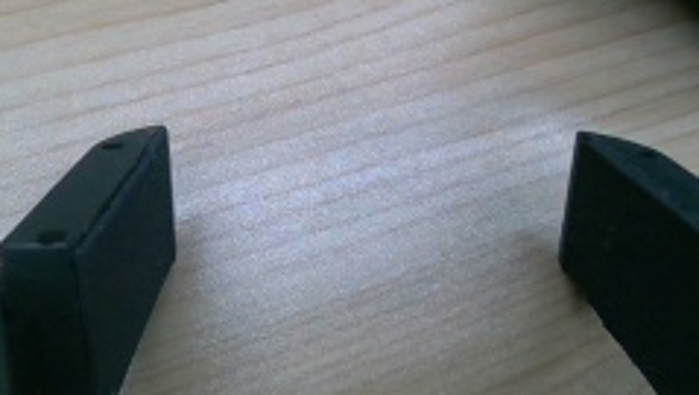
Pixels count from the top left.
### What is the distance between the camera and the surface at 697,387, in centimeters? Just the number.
7.0

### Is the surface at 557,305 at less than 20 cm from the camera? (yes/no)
yes

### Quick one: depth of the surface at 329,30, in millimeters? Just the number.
130

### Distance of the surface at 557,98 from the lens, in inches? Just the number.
5.0

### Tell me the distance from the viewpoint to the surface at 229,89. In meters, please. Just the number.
0.122

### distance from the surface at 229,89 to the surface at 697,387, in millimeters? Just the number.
89

